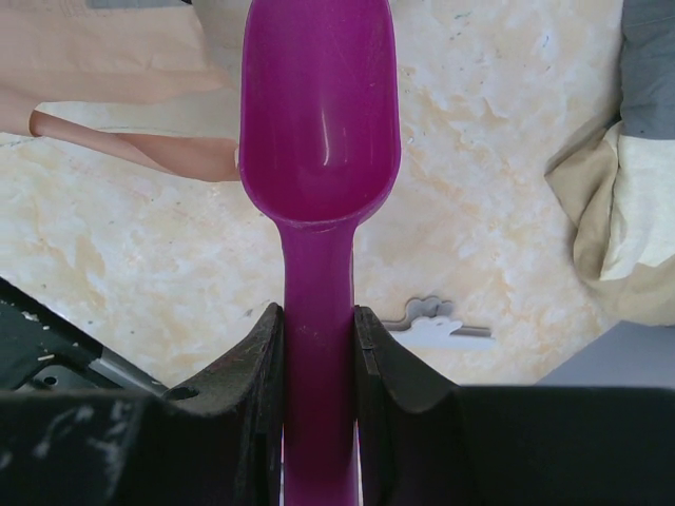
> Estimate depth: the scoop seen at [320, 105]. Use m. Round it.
0.15 m.
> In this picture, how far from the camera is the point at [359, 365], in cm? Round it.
11 cm.
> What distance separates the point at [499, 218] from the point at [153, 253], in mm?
250 mm.
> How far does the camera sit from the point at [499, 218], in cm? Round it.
32 cm.
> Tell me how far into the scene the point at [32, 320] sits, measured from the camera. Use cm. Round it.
25 cm.
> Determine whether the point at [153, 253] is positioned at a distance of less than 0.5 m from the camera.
Yes.
